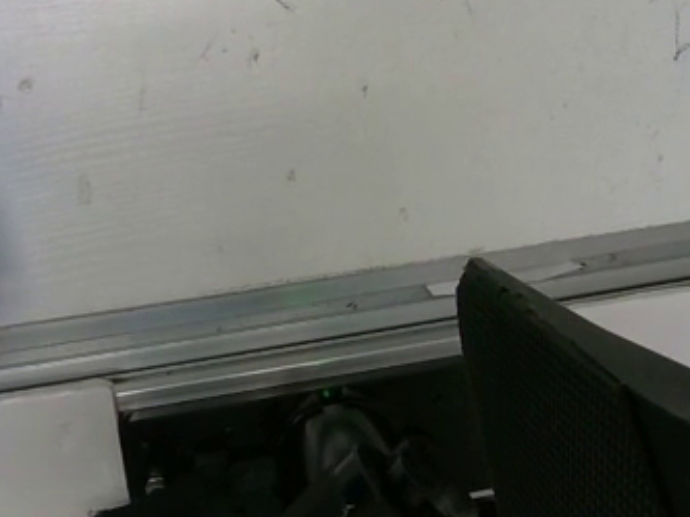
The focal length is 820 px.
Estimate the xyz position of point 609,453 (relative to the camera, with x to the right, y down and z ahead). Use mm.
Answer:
(28, 21, 94)

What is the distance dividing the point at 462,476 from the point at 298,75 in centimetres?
21.1

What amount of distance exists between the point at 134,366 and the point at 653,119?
0.269 meters

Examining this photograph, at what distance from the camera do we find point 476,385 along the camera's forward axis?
14.3 centimetres

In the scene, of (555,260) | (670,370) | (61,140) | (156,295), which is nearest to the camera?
(670,370)

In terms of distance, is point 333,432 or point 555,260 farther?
point 555,260

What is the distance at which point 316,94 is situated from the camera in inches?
14.08

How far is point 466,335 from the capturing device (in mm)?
149

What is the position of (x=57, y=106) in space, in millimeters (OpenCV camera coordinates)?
(-124, -65, 334)

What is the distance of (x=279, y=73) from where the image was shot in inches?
13.84

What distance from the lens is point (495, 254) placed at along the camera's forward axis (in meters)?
0.399

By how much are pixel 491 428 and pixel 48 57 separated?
0.267m

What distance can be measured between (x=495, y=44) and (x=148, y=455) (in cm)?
24.9

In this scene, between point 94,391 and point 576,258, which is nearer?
point 94,391

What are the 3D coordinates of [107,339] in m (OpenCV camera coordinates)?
(-0.110, 0.037, 0.370)

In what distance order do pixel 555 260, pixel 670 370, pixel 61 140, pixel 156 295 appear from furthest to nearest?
1. pixel 555 260
2. pixel 156 295
3. pixel 61 140
4. pixel 670 370

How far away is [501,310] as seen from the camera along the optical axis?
0.130 m

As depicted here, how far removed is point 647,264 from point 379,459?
0.198 meters

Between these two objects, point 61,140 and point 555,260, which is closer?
point 61,140

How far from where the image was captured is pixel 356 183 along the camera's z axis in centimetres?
37.3

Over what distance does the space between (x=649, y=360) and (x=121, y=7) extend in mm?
286

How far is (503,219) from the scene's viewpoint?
39.4 centimetres

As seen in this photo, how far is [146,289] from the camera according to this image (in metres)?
0.366
